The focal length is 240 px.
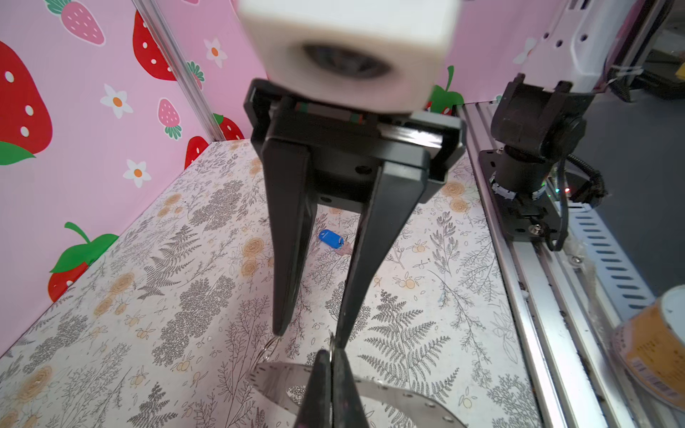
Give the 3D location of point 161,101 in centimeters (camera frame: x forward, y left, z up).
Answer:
(63.9, 45.4, 31.0)

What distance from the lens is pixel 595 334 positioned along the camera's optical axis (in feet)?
0.790

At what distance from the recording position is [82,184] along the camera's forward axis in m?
0.486

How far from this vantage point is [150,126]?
2.016ft

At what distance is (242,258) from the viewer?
404 mm

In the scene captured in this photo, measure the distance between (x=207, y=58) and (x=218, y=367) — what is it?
0.714 meters

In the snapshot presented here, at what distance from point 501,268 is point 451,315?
0.097 m

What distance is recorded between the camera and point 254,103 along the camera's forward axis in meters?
0.108

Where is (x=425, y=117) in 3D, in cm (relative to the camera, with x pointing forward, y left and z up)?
(10.6, -4.1, 4.4)

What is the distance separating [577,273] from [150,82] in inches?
35.90

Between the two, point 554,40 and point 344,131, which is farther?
point 554,40

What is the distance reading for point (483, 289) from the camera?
0.292 metres

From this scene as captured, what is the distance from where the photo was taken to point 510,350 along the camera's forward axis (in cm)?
24.6

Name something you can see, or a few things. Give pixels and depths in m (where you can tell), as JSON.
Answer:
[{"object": "small silver key", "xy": [345, 250]}, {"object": "floral-patterned table", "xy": [111, 334], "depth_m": 0.357}]

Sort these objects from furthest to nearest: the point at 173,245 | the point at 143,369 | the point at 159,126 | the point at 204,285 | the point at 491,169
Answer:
the point at 159,126, the point at 173,245, the point at 491,169, the point at 204,285, the point at 143,369

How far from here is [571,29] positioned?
24.1cm

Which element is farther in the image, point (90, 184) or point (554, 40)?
point (90, 184)

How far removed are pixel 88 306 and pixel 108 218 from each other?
0.681ft
